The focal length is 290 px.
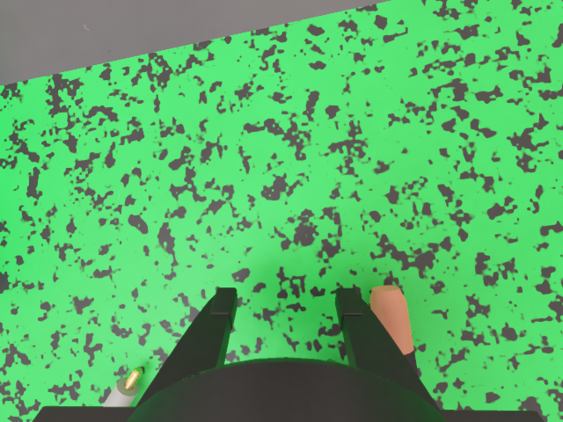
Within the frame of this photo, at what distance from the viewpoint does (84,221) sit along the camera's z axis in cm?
17.4

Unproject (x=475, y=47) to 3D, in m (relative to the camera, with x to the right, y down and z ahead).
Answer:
(0.106, -0.090, 0.160)

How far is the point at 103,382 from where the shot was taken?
0.546 ft

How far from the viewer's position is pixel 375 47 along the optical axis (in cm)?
16.5

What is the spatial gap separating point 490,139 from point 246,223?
0.139 meters

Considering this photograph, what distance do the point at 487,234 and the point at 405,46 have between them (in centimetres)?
11.2

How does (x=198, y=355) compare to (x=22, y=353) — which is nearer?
(x=198, y=355)

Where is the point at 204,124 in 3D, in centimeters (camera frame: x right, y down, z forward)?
(-4.5, -5.1, 17.2)

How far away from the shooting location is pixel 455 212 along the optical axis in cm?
15.5

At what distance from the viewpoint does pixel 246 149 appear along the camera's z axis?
6.62 inches

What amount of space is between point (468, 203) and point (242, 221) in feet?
0.401

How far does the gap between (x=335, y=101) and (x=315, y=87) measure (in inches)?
0.56

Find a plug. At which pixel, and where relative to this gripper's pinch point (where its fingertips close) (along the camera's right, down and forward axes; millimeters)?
[394, 318], offset (51, 12, 3)

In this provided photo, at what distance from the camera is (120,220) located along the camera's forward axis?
0.172 m

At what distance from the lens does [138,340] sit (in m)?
0.166

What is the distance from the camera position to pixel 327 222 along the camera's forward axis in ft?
0.528

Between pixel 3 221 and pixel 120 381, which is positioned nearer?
pixel 120 381

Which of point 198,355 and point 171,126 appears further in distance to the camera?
point 171,126
